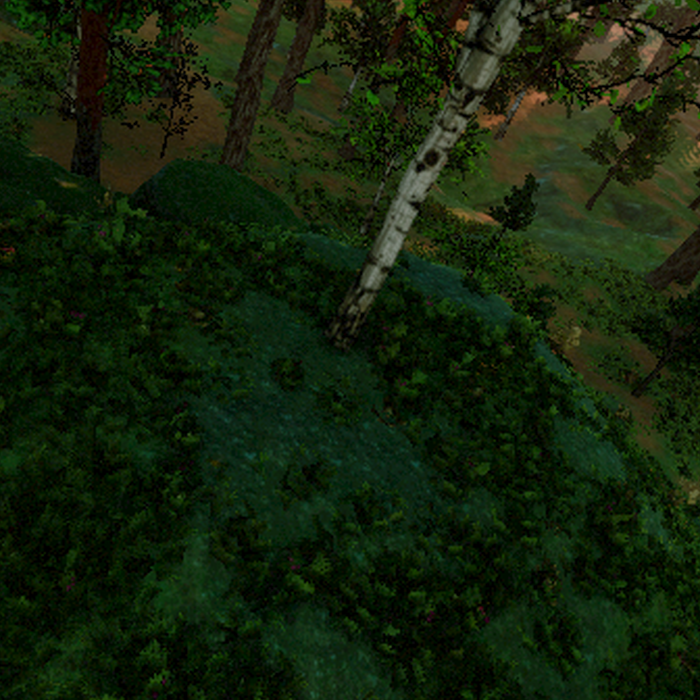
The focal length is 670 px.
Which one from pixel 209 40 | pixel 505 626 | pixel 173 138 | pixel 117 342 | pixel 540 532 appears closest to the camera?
pixel 117 342

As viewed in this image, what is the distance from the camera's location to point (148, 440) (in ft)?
26.0

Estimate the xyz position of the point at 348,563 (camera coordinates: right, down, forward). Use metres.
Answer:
(-0.04, 2.62, 8.23)

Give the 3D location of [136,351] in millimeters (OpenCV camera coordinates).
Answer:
(-2900, 14, 8823)

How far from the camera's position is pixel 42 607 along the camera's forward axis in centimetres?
617

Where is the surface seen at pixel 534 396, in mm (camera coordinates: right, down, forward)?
(3282, 841, 12267)

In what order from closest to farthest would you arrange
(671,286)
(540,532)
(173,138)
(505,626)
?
1. (505,626)
2. (540,532)
3. (173,138)
4. (671,286)

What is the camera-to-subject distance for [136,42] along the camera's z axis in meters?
38.7

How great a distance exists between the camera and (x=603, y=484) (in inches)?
472

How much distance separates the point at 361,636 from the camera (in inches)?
314

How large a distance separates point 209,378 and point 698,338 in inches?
847

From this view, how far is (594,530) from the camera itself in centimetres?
1114

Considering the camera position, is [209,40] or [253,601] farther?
[209,40]

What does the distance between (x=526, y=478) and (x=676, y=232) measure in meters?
38.2

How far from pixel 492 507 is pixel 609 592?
246 centimetres

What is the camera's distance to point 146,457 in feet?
25.5

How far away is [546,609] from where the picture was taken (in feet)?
32.2

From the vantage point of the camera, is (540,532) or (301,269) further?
(301,269)

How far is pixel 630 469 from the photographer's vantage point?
518 inches

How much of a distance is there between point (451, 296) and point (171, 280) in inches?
224

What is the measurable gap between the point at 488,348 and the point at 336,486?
4776 mm

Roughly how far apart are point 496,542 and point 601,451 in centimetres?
405

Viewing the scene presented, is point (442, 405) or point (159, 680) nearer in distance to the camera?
point (159, 680)
